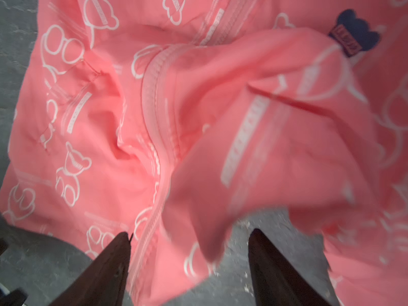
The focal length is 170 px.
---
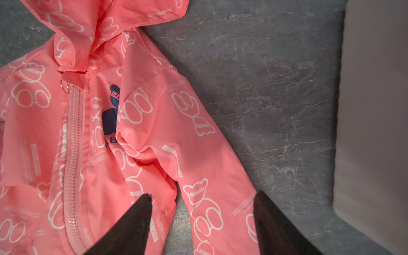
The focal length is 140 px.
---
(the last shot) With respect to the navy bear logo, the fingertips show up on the right side of the frame.
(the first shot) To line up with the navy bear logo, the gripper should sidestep right.
